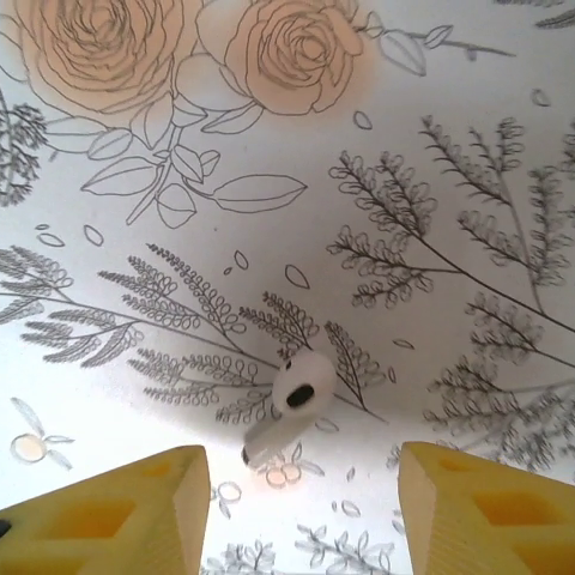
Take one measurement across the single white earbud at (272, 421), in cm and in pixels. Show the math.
Real size ≈ 3.3 cm
Endpoints: (242, 454), (329, 360)
Apparent size = √((329 − 242)² + (454 − 360)²) = 128 px
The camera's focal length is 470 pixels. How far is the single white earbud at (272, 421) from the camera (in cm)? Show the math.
Distance = focal length × real size / apparent size = 470 × 3.3 / 128 = 12.1 cm
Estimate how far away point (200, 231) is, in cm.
10.6
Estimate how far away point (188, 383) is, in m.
0.113
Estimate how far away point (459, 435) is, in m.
0.113
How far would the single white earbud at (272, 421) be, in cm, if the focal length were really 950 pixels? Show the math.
Distance = focal length × real size / apparent size = 950 × 3.3 / 128 = 24.5 cm
